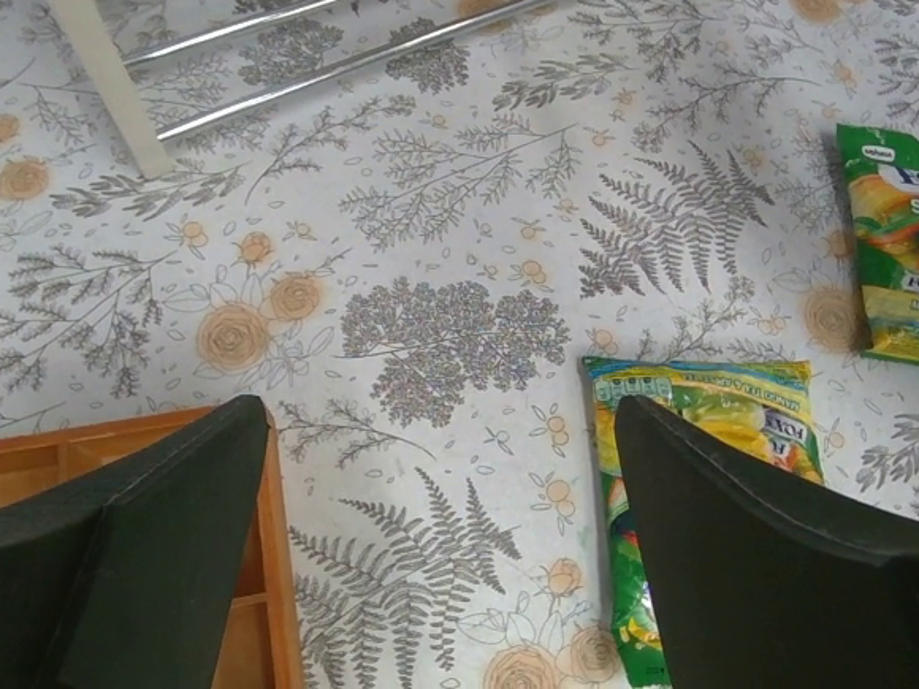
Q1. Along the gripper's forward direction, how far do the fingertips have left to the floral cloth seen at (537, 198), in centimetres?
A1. 25.3 centimetres

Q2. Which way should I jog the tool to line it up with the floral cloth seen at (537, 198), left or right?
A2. Right

